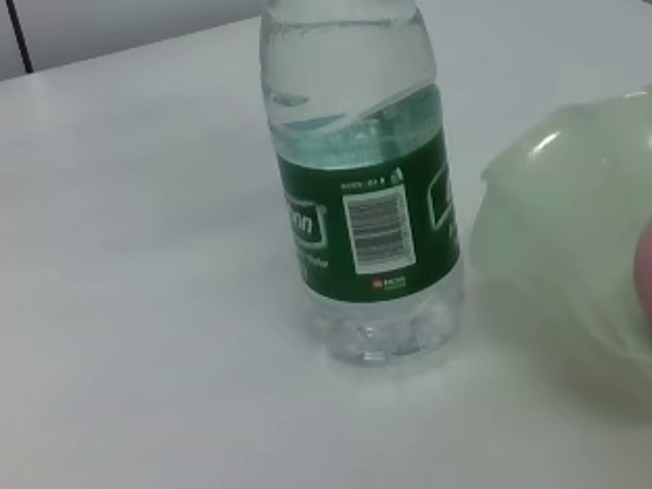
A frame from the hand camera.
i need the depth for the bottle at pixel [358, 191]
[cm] 42.1 cm
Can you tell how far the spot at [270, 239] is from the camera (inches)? 22.6 in
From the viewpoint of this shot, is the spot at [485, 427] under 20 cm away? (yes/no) no
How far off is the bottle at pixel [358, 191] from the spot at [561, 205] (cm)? 10.7 cm
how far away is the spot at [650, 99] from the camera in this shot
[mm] 517 mm
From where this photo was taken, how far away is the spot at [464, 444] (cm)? 42.2 cm
